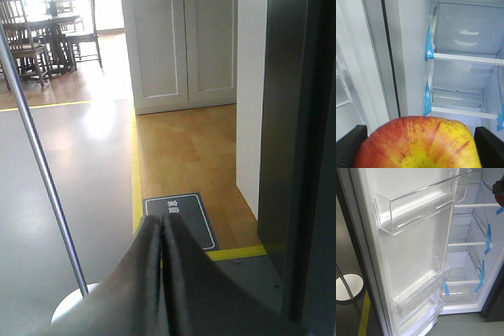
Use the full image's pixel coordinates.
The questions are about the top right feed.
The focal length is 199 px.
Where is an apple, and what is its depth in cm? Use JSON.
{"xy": [420, 158], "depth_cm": 9.0}
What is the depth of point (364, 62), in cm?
26.6
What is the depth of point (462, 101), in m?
1.15
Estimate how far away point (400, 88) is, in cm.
41.5
